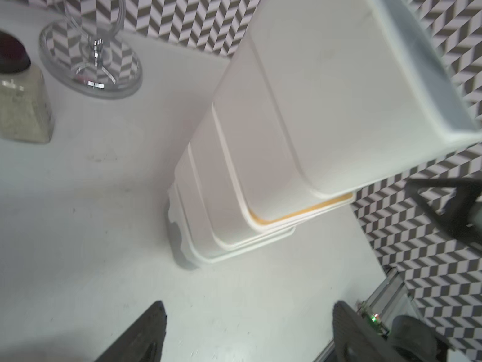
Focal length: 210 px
Prompt: how much to move the arm left or right and up or down so it lines up with the small jar
(Unit: cm) Count right and up as positive.
Response: (-23.1, +8.3)

Prompt: gripper pushed 10 cm where it points... still short of the small jar? (Y/N)
Response: Y.

